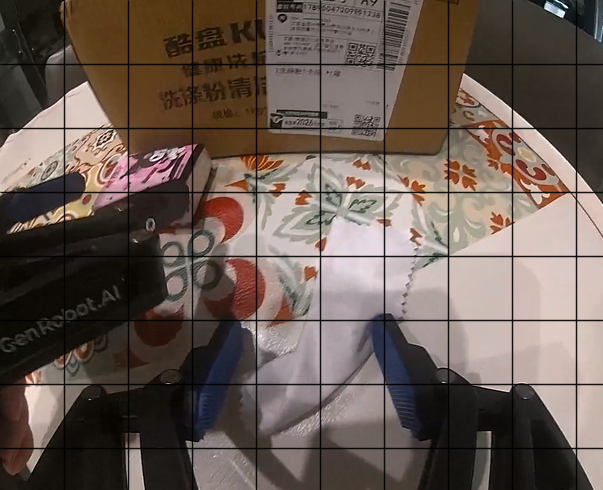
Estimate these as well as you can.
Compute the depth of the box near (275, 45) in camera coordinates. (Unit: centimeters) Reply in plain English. I'd estimate 11.9 cm.
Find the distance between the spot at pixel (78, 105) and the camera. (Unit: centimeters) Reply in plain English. 33.3 cm or so.
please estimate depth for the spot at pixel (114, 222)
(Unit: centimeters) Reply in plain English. Close to 7.2 cm.
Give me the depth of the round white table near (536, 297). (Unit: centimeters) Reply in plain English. Its depth is about 12.1 cm.
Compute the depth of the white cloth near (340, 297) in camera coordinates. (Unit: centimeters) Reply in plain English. 13.3 cm.
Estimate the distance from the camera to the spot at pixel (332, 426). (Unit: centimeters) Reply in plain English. Roughly 10.2 cm from the viewpoint.
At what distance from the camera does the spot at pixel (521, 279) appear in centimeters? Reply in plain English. The depth is 12.8 cm.
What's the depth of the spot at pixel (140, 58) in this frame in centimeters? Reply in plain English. It's 11.7 cm away.
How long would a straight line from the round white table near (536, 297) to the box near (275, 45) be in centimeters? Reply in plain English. Approximately 19.6 cm.
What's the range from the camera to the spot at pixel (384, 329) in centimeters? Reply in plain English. The depth is 10.6 cm.
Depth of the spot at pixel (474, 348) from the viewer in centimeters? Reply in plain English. Approximately 11.3 cm.
